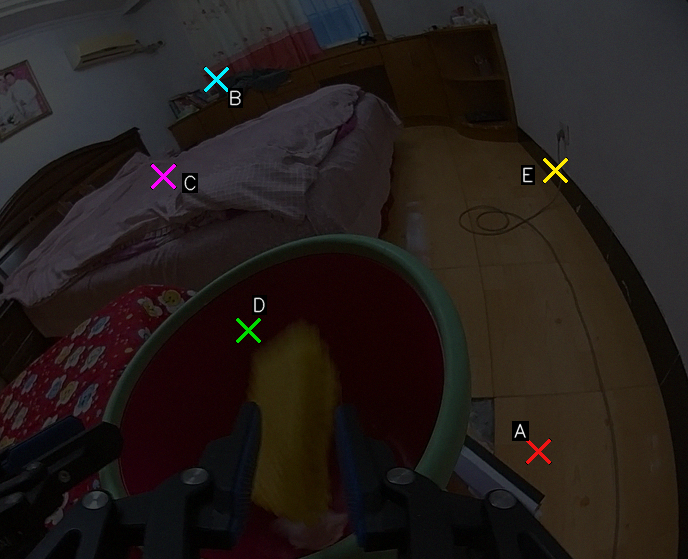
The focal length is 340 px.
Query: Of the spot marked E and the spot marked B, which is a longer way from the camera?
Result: the spot marked B
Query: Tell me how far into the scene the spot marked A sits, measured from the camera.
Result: 0.56 meters
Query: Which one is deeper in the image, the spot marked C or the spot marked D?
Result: the spot marked C
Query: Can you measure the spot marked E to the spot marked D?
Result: 1.65 meters
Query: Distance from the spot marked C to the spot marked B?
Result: 2.05 meters
